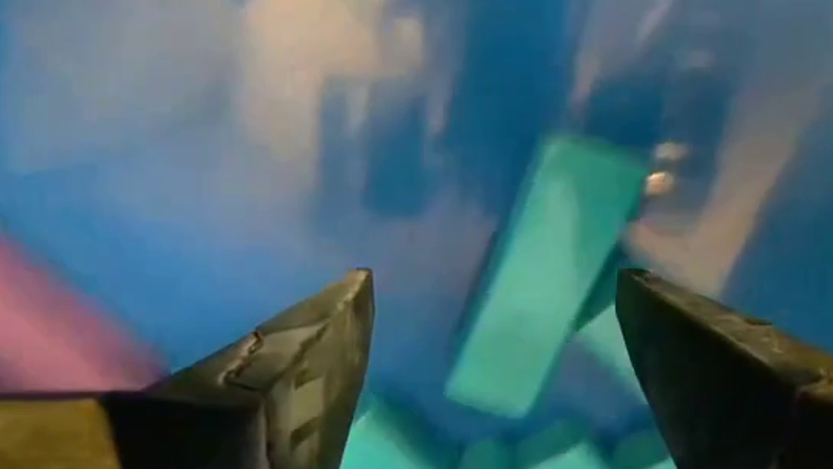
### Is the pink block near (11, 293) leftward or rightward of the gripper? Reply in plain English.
Hmm, left.

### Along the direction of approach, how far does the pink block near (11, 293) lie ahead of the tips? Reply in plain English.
Estimated 4.5 cm.

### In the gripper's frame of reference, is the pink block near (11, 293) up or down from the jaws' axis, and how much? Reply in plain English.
A correction of 2.9 cm down.

